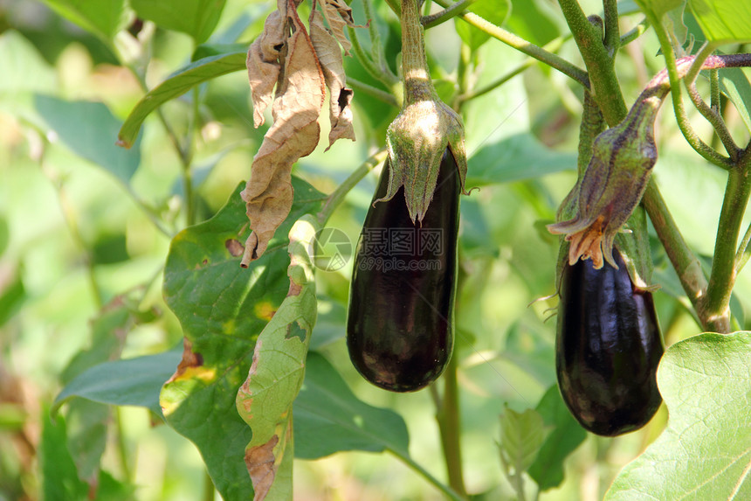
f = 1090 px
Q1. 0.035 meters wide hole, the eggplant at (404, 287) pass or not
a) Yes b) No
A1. b

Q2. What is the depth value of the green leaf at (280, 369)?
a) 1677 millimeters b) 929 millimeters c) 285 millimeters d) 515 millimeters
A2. d

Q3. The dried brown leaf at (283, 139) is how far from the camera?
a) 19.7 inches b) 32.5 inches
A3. a

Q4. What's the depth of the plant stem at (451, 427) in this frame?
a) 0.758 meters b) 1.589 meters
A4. a

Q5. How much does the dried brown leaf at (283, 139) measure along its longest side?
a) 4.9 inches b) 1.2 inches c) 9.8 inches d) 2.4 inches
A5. a

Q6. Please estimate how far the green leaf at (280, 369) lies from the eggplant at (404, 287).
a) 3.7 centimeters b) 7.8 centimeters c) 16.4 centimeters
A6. b

